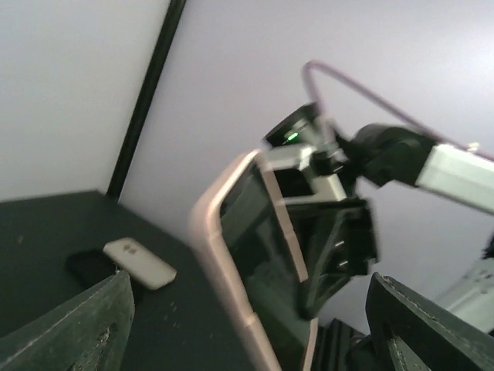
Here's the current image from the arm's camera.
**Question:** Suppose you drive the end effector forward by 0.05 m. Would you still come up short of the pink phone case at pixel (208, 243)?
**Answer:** no

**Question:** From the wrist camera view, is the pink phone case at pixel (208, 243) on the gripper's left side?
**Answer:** yes

